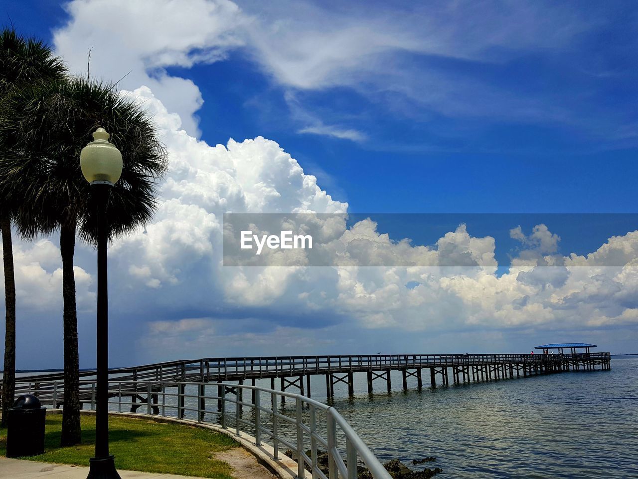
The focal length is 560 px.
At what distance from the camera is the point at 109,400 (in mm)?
33406

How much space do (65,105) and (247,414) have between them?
25954 mm

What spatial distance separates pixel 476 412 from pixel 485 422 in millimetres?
4710

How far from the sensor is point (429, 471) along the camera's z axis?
1689cm

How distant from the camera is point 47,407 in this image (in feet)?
75.3

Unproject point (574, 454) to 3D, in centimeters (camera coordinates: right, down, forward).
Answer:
(944, 792, 2058)

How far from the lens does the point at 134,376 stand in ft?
78.3

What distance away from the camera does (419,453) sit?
2062 centimetres

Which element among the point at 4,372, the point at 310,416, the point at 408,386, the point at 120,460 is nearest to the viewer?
the point at 310,416

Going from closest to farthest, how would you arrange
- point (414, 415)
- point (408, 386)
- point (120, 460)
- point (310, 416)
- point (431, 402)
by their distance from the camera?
point (310, 416) → point (120, 460) → point (414, 415) → point (431, 402) → point (408, 386)

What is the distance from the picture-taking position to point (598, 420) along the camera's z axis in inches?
1203

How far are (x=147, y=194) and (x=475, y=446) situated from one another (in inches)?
625

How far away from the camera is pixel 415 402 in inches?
1645

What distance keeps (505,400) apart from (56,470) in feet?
124

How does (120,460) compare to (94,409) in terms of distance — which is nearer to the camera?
(120,460)

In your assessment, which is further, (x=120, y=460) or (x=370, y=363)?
(x=370, y=363)

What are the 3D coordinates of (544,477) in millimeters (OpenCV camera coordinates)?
(6828, 7206, 16922)

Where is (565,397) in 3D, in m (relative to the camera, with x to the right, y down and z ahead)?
(19.41, 12.44, 43.84)

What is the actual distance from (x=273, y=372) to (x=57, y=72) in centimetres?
2484

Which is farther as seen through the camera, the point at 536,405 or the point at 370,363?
the point at 370,363

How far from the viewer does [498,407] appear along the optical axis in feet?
119

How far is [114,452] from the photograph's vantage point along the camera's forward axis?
1062 centimetres

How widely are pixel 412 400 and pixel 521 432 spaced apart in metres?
18.6
